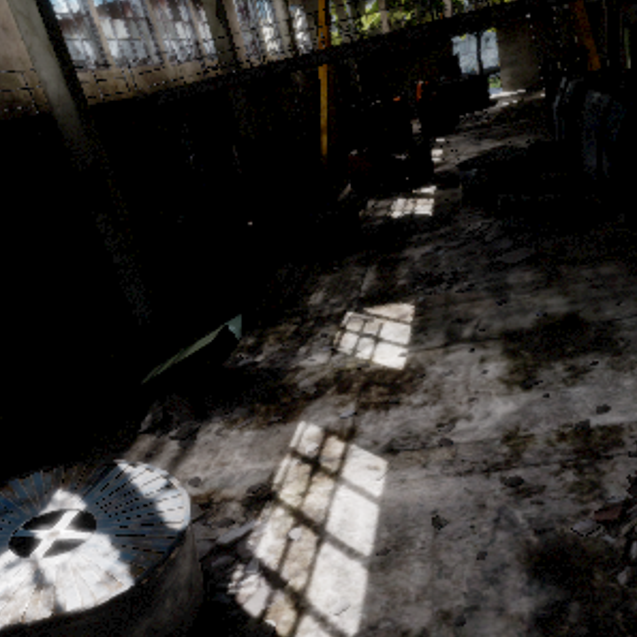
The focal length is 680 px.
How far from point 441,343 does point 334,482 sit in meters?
3.51

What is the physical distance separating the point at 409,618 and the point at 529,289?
722 cm

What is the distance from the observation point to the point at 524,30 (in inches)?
1849

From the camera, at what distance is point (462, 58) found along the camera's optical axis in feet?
228

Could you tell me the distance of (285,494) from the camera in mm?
6872

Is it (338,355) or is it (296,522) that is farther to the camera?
(338,355)

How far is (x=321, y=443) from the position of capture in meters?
7.74

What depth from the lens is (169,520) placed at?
523 cm

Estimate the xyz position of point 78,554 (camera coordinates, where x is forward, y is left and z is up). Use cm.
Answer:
(494, 177, -176)

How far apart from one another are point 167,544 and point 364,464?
2.65 meters

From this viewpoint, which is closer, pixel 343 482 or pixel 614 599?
pixel 614 599

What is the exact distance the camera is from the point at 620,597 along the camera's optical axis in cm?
442

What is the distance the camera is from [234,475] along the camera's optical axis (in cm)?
753

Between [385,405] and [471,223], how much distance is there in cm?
878

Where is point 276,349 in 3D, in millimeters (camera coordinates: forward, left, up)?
(11156, 647, -580)

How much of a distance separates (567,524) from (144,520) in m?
3.42

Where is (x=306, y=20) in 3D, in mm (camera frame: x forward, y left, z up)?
(48912, 525, 18629)

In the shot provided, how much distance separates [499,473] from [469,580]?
151cm

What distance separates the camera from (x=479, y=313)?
10.5m

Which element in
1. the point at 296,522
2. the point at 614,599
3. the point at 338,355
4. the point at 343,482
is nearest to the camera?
the point at 614,599

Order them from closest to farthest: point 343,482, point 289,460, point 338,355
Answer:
point 343,482 < point 289,460 < point 338,355

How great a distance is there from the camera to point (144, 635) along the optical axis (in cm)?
471

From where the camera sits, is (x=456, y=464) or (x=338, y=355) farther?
(x=338, y=355)
